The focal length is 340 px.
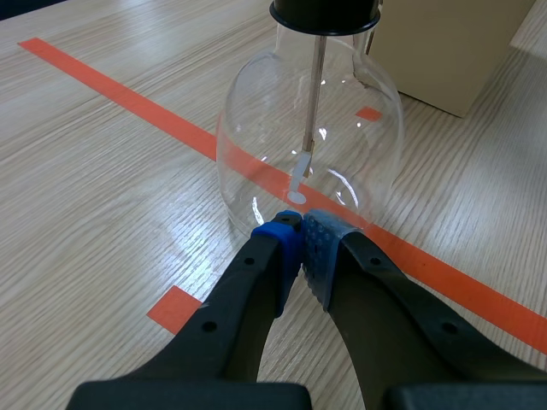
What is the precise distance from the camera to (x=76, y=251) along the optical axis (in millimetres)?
187

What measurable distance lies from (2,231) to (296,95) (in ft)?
0.616

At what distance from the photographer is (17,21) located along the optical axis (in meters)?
0.358

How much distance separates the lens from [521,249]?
19.9 centimetres

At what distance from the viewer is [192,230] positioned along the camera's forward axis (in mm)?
199

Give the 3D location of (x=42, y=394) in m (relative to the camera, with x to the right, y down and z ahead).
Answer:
(-0.101, 0.079, 0.143)

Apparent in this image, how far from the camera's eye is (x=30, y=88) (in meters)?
0.283

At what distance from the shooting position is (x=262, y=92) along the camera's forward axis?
13.8 cm

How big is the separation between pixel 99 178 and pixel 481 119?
302 millimetres

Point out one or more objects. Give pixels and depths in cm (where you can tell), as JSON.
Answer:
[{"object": "cardboard box", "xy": [444, 51], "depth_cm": 25.5}, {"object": "thin metal rod", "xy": [315, 95], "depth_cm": 12.9}, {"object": "small pale leaf", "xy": [299, 175]}]

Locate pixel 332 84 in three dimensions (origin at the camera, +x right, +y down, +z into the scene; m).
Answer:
(0.021, -0.049, 0.129)

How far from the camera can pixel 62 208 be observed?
0.674 ft

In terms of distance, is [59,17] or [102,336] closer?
[102,336]

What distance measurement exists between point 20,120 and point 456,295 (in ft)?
1.067

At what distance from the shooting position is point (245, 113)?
0.477 ft

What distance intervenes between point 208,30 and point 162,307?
12.36 inches

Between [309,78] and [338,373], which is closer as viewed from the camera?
[309,78]

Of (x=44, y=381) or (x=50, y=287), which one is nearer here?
(x=44, y=381)
